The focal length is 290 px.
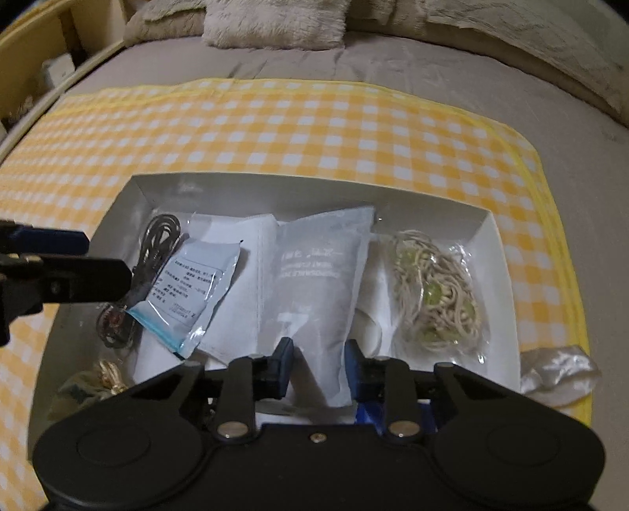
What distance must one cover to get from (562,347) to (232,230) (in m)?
0.304

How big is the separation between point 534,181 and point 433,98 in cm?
19.9

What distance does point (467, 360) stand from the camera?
0.178 m

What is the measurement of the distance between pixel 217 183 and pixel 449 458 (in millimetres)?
238

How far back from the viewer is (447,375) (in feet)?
0.280

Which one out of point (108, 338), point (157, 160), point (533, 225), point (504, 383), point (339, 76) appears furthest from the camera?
point (339, 76)

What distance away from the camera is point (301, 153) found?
0.297 m

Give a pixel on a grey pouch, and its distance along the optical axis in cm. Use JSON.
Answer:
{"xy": [319, 283], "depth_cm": 18.1}

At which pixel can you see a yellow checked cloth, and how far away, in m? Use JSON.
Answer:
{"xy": [275, 130], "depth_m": 0.319}

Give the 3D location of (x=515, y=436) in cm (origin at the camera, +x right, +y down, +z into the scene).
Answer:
(4.6, 3.8, 4.9)

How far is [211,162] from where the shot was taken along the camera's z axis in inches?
11.66

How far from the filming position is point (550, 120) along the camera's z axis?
37.5 cm

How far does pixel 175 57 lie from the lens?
1.587ft

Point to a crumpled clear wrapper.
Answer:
[558,374]

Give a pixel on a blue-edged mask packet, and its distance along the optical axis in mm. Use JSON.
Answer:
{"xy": [189, 291], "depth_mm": 202}

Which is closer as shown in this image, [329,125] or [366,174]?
[366,174]

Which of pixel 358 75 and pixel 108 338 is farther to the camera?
pixel 358 75

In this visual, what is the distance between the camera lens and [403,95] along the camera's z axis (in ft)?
1.189

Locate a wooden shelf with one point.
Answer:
(29, 57)

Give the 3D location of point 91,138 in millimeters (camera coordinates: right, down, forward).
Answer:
(-379, -223, 336)

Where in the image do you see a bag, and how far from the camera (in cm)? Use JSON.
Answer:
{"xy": [157, 236], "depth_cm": 22.0}

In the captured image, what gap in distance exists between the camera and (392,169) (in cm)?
28.6

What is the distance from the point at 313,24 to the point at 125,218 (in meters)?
0.507
